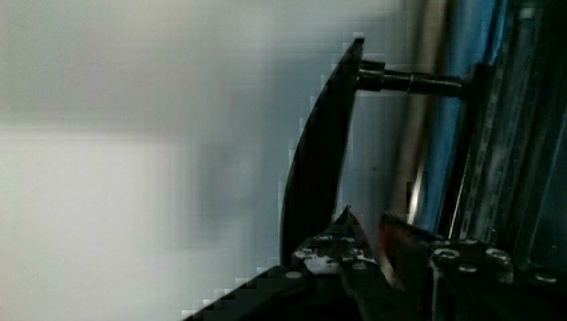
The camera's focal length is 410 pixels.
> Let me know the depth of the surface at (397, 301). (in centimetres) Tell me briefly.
Roughly 8.7 cm.
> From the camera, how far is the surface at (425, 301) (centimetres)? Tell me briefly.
Somewhere near 13.1 cm.
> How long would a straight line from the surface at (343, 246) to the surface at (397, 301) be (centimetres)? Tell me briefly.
Around 4.4 cm, point to point.
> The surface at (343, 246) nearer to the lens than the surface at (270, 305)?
No
